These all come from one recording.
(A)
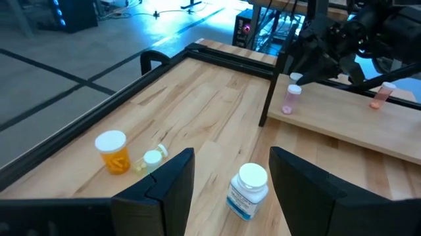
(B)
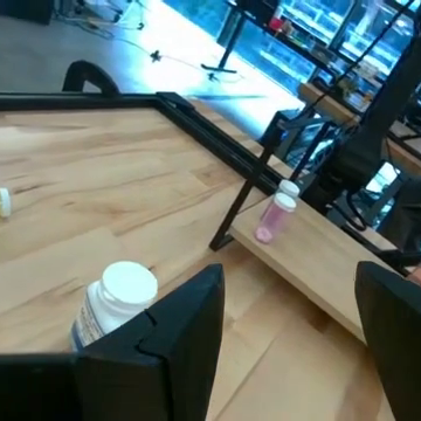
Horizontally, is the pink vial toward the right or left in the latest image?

right

